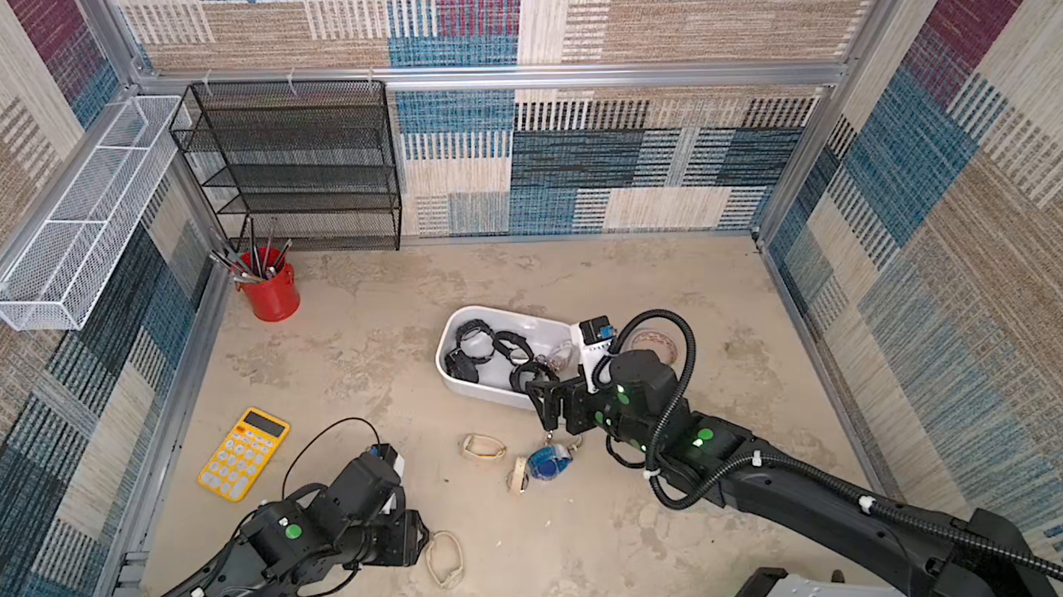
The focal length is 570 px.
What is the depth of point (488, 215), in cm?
122.6
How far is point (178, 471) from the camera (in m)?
0.926
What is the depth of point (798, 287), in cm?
115.8
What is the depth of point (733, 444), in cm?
58.5
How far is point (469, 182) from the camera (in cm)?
116.2
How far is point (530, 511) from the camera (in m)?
0.871
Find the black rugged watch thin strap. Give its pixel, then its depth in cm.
(475, 339), 106.8 cm
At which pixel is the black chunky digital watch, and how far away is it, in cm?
(459, 366), 96.2 cm
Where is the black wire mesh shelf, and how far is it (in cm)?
(301, 164), 112.1 cm
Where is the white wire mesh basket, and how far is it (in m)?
(141, 141), 0.916 m
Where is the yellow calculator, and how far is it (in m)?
(245, 457), 0.915 m
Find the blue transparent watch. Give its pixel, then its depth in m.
(546, 462), 0.854 m
